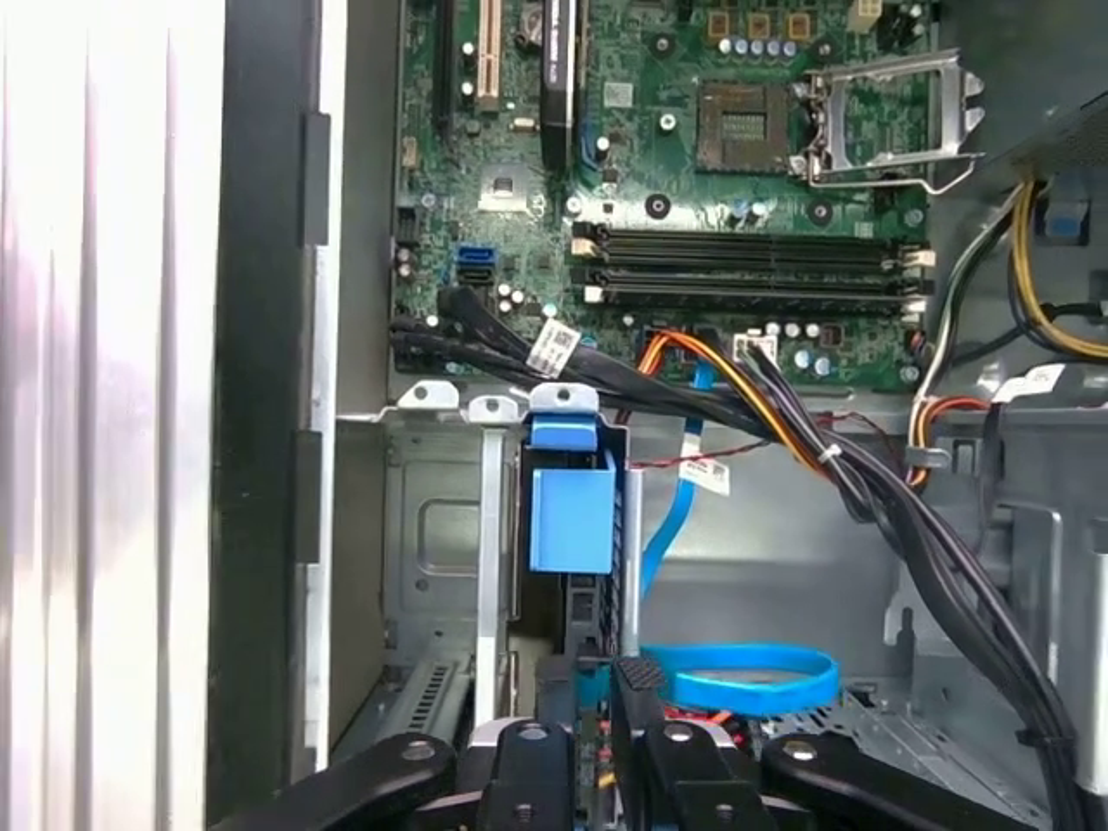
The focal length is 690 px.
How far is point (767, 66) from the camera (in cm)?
31.4
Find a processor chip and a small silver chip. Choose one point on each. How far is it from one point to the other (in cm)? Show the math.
Processor chip: pixel (745, 116), depth ≈ 31.4 cm
Small silver chip: pixel (617, 94), depth ≈ 31.5 cm
Offset across the image ≈ 6.0 cm
Depth offset = 31.5 − 31.4 = 0.1 cm
Total distance = √(offset across the image² + depth offset²) = √(6.0² + 0.1²) = 6.0 cm
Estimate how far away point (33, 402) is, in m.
0.33
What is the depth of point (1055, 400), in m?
0.23
